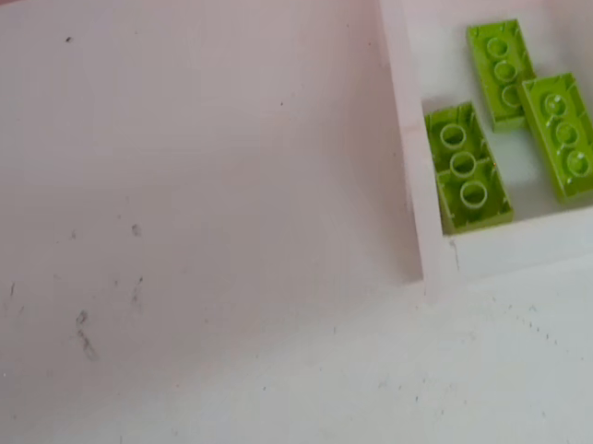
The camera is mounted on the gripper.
Which one is farther, camera-wise: point <329, 276> or point <4, 30>?

Farther: point <4, 30>

Which one is farther, camera-wise: point <315, 234> or point <591, 328>?

Farther: point <315, 234>

What's the distance from my viewpoint to point <68, 432> in mm?

318 millimetres, roughly.

Between point <315, 234> and point <338, 281>, what's the distance in mm?

It comes to 27 millimetres.

Need depth of point <277, 321> from the camera. Give it in mm.

Approximately 317 millimetres.

What is the distance between the camera and point <338, 281> in mm?

I'd say 318 millimetres.

